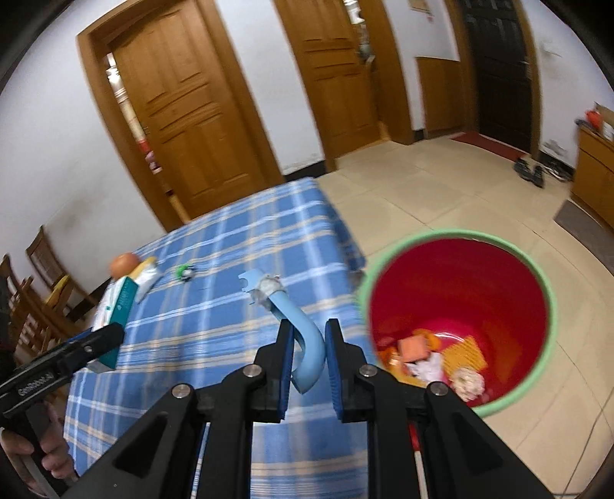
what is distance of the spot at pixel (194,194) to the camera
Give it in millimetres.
I'd say 1800 mm.
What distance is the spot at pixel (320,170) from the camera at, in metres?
I'd estimate 1.758 m.
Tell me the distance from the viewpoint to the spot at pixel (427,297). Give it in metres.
Its depth is about 0.367 m.
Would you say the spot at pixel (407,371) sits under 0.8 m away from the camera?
yes
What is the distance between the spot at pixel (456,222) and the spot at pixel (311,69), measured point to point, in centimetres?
Somewhere around 140.2 cm.
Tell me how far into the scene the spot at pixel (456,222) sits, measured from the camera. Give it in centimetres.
It's about 103.9 cm away.
